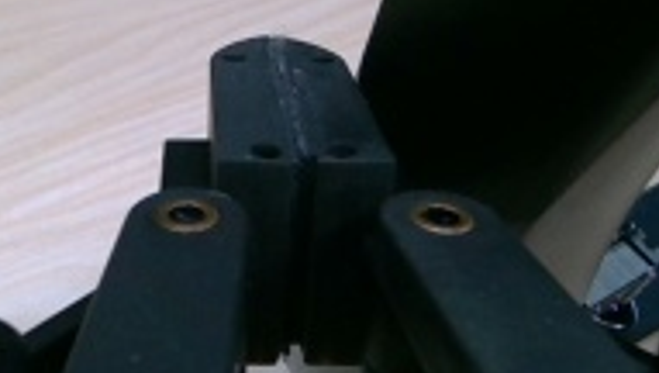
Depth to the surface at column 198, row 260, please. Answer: Roughly 0.070m from the viewpoint.
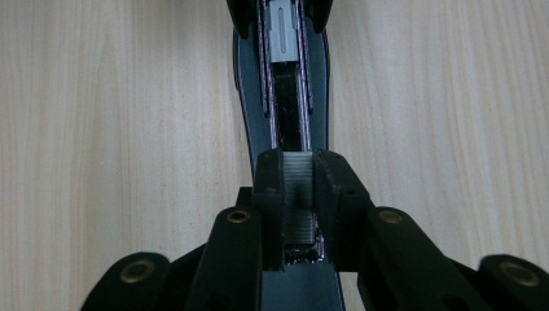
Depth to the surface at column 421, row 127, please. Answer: Roughly 0.162m from the viewpoint.
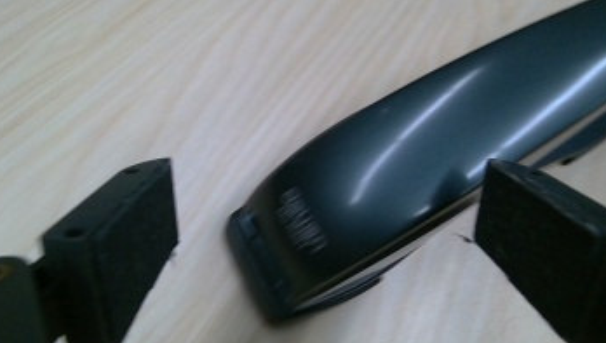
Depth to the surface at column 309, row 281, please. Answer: Roughly 0.125m from the viewpoint.
